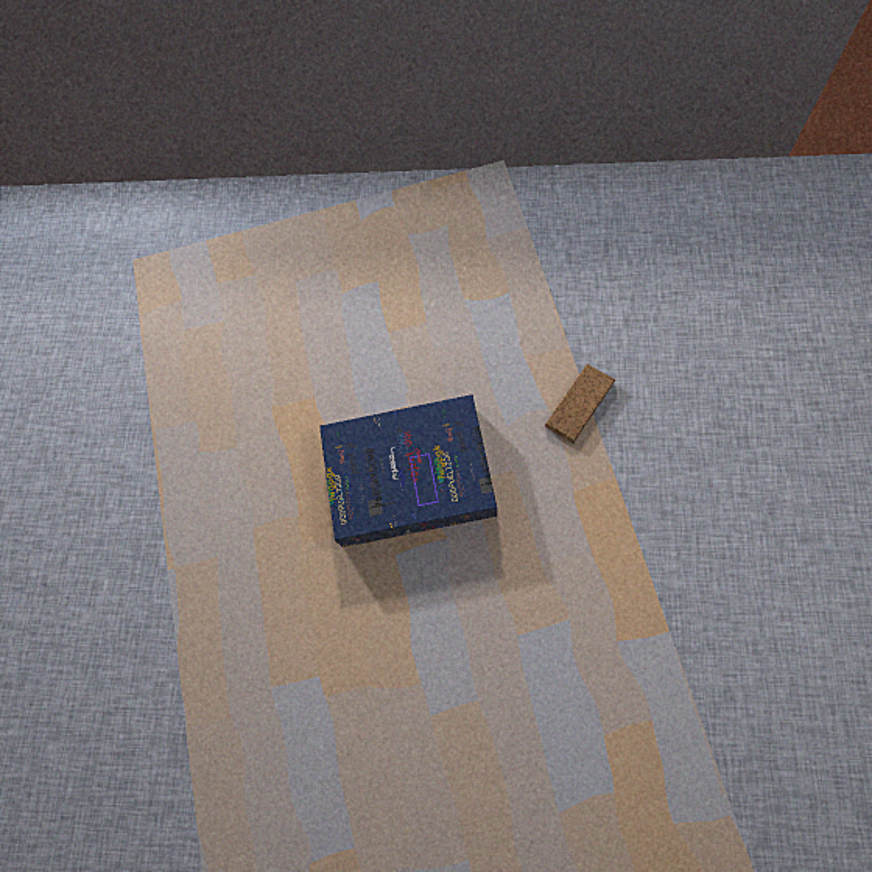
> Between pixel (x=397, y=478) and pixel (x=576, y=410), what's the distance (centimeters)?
13.8 centimeters
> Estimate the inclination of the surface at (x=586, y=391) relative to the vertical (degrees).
90 degrees
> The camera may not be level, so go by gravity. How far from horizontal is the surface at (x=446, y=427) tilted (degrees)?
0 degrees
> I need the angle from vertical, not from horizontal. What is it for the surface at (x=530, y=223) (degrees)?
89 degrees
